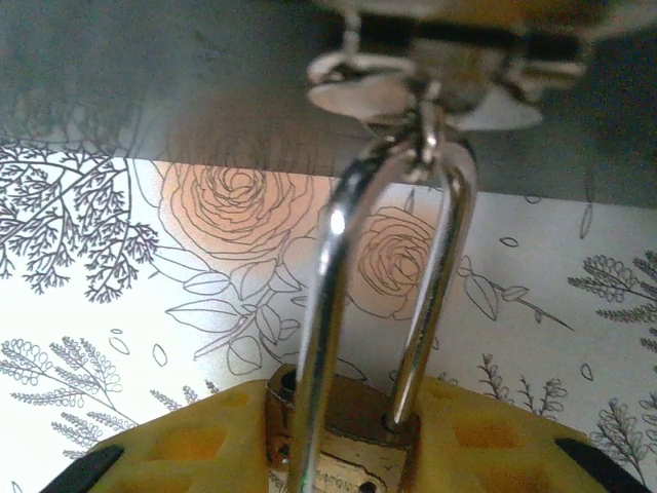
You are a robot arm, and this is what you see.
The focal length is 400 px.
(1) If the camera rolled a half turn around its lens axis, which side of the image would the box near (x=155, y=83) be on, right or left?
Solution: Right.
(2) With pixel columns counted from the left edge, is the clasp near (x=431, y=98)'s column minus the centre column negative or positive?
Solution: Positive.
